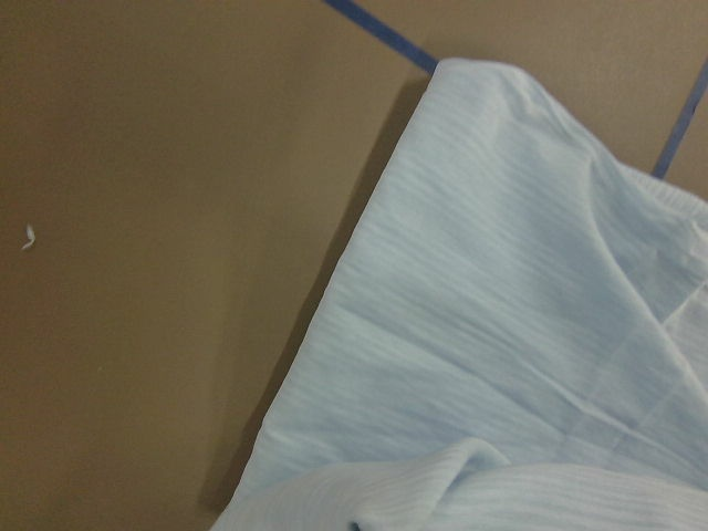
depth reading for the surface at column 248, row 106	30 cm
the surface at column 251, row 207 observed depth	30 cm
the surface at column 226, row 91 distance from lens	29 cm
depth reading for the surface at column 153, row 287	29 cm
lens-to-surface at column 28, row 316 distance	28 cm
